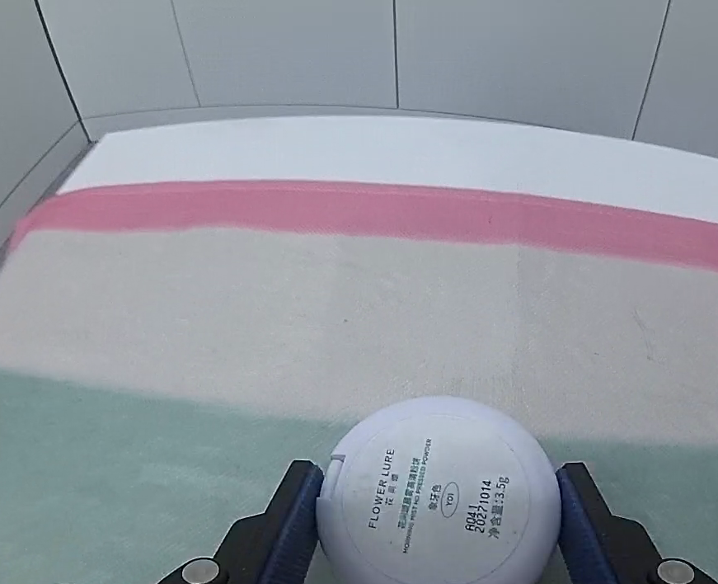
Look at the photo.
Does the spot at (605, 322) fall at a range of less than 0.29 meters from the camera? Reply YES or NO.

YES

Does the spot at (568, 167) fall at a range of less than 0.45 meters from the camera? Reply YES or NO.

YES

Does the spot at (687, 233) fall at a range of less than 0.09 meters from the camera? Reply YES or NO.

NO

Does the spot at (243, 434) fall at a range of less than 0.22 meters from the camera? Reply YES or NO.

YES

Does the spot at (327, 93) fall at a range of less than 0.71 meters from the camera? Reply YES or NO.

NO

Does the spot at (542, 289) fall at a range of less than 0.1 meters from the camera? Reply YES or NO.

NO

